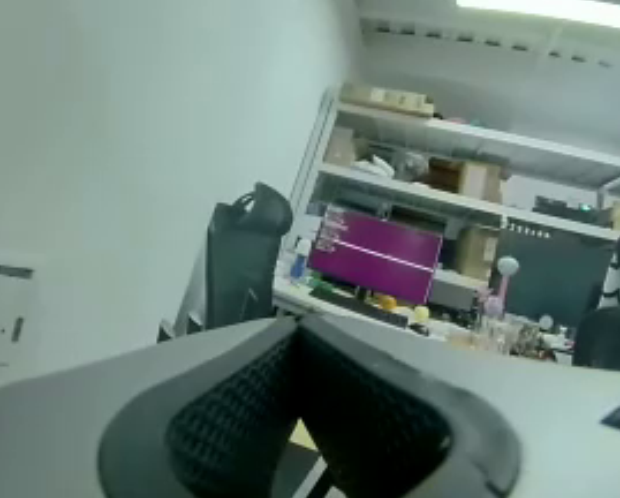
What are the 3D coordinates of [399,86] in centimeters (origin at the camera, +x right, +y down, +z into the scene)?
(81.2, -139.1, 276.7)

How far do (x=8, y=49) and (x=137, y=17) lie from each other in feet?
0.833

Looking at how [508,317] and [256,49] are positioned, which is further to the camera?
[508,317]

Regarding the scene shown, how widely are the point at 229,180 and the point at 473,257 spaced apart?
4.673 feet

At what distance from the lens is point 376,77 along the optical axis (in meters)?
2.698

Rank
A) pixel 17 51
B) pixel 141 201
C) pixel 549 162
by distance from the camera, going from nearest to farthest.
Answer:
pixel 17 51 < pixel 141 201 < pixel 549 162

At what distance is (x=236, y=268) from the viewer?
3.833 feet

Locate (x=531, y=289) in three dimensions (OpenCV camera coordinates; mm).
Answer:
(956, 221, 1435)

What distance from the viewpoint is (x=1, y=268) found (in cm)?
46.9

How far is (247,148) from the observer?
4.763 ft

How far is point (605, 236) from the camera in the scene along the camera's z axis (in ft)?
5.542

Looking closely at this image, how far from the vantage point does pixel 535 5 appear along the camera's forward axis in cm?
133.9

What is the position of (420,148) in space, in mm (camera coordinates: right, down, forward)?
(840, -721, 2472)

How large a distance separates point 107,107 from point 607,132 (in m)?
3.659

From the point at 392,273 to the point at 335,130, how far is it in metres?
0.975

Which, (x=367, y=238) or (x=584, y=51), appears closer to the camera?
(x=367, y=238)

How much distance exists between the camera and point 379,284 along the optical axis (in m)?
1.751

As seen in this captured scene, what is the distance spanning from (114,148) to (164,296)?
1.512 feet

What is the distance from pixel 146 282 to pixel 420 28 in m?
2.845

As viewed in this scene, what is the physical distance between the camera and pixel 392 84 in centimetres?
275.1

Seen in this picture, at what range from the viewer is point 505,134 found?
6.021 feet

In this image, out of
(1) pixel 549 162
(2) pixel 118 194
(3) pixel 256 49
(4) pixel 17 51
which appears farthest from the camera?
(1) pixel 549 162
